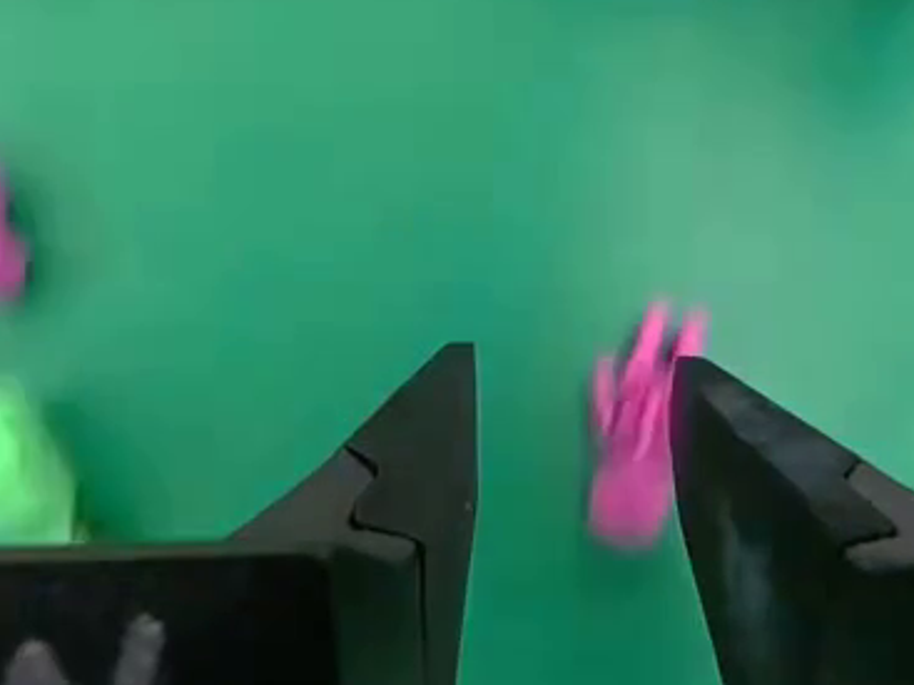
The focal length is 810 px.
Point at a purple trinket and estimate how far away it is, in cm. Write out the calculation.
Location: (636, 429)
Edges: (610, 544), (660, 303)
Size in the image = √((660 - 610)² + (544 - 303)²) = 246 px
Physical size ≈ 4.2 cm
Depth = focal length × physical size / size in the image = 810 × 4.2 / 246 = 13.8 cm
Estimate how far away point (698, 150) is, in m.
0.16
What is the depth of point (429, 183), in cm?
15.5
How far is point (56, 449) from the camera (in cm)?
13.6
